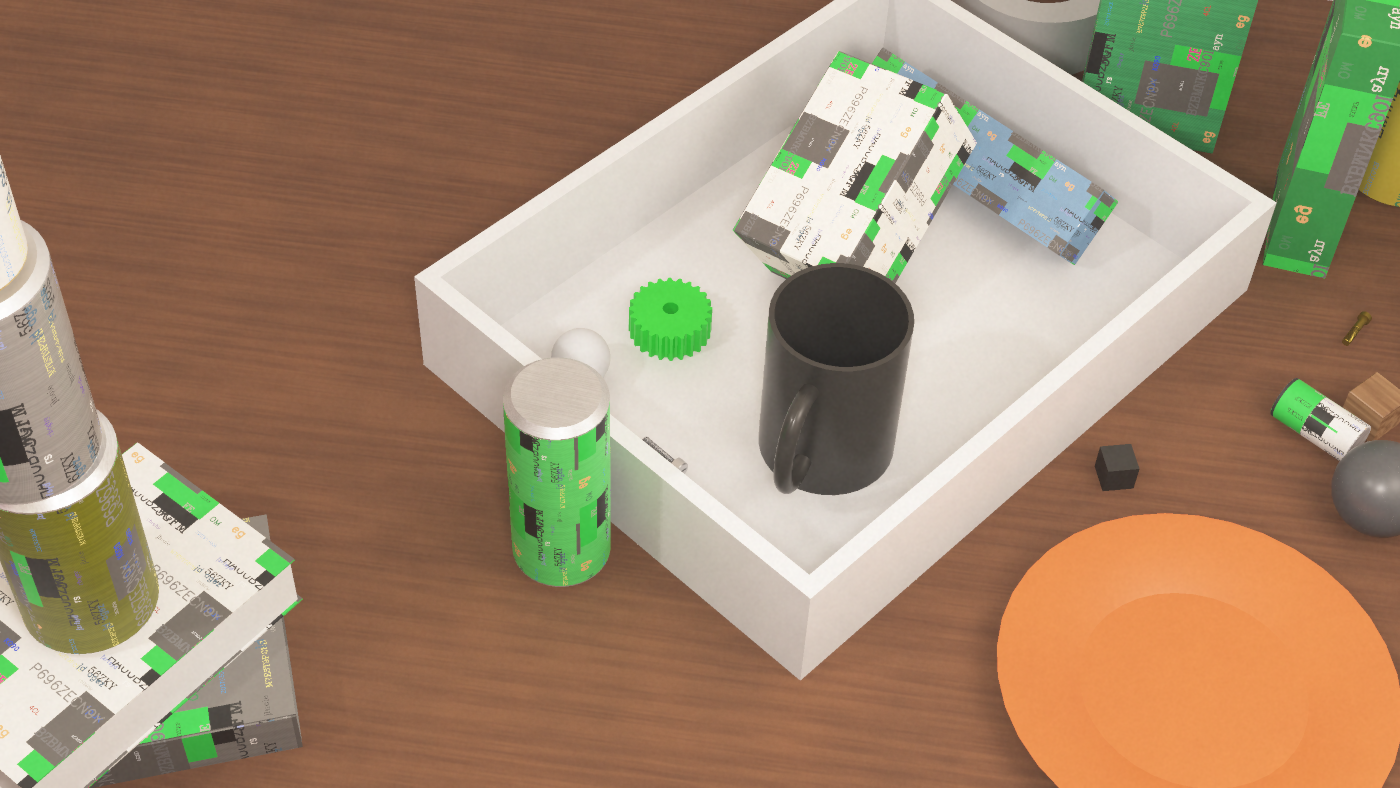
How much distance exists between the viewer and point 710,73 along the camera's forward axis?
1.398 meters

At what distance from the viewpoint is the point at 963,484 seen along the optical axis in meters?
1.109

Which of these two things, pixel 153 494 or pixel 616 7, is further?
pixel 616 7

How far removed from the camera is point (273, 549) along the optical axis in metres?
1.060

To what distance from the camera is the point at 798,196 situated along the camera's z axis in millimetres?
1211

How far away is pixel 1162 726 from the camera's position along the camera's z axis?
3.547ft

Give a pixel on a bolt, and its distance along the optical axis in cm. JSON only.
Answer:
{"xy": [1357, 327], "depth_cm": 126.1}

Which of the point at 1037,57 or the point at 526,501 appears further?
the point at 1037,57

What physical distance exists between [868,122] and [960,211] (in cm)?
13.3

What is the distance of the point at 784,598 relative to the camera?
1.059 meters

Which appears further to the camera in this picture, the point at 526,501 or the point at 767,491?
the point at 767,491

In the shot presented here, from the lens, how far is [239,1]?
1.430 m

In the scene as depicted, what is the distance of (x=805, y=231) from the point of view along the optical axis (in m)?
1.202

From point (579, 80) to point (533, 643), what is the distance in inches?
17.33

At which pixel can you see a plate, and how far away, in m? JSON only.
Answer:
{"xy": [1195, 663], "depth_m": 1.106}

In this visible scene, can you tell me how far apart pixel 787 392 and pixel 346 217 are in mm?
339

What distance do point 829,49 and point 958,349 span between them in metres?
0.228

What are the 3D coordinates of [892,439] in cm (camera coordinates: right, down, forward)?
(10.6, 2.5, 116.6)

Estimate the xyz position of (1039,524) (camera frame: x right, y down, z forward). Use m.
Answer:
(0.188, 0.072, 1.167)
